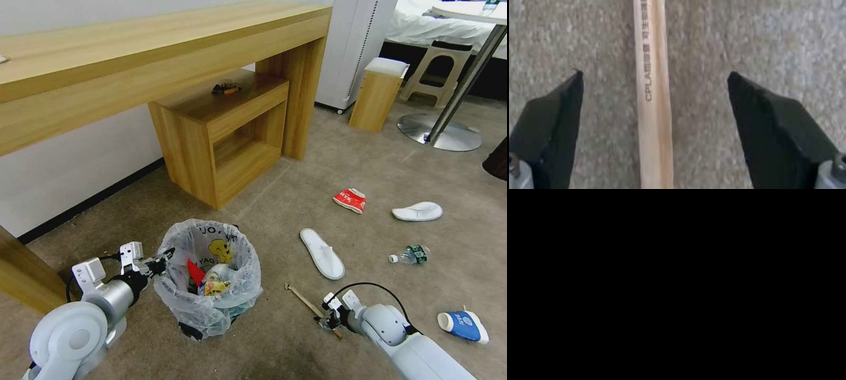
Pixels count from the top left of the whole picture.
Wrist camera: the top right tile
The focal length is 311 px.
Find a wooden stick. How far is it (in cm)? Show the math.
Position in the image: (650, 29)
Edges: (636, 84), (669, 82)
Span in the image = sqrt((669 - 636)^2 + (84 - 82)^2) = 33 px
Real span ≈ 1.4 cm
Depth = focal length * real span / span in the image = 311 * 1.4 / 33 = 13.2 cm
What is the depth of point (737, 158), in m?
0.15
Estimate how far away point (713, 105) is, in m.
0.15
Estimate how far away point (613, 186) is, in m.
0.15
